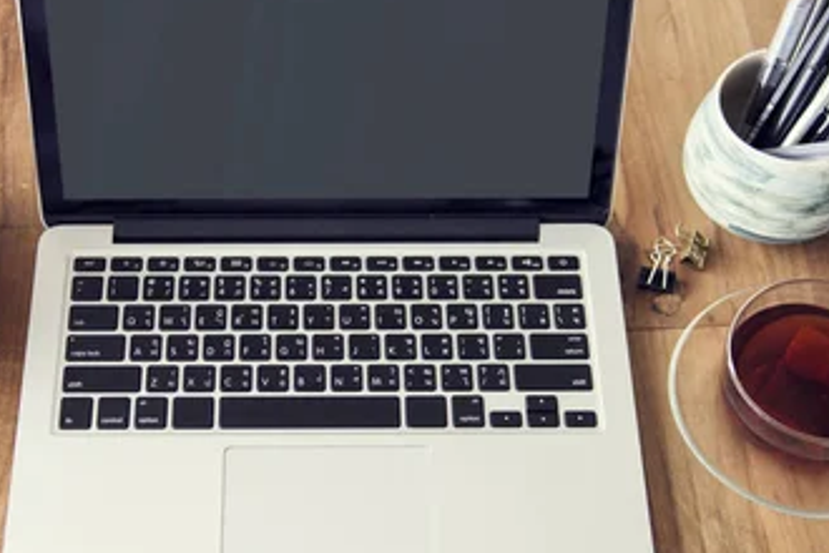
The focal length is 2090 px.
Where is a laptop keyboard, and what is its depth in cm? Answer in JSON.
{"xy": [325, 340], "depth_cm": 105.9}
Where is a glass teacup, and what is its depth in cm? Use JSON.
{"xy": [825, 368], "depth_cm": 106.9}
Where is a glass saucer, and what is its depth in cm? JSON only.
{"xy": [780, 466], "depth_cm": 105.6}
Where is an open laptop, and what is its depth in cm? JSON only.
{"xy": [325, 222], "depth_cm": 108.5}
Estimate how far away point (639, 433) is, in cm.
105.3
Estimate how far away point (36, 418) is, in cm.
104.0
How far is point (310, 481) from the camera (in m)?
1.030
